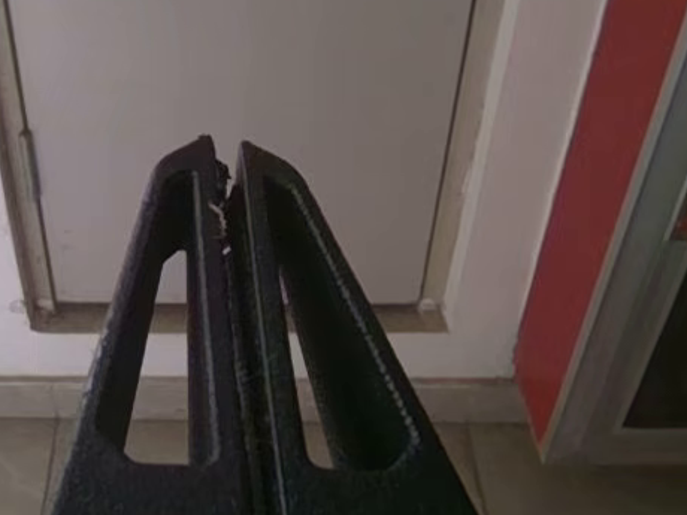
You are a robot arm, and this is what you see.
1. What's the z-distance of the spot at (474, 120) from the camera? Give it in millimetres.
1160mm
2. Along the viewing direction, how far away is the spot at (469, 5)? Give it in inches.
41.9in
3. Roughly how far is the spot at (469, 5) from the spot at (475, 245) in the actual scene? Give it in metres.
0.314m
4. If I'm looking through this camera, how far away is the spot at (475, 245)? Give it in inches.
49.2in
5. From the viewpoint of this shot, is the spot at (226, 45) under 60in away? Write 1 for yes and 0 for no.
1
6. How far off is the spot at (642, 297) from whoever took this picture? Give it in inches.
41.9in
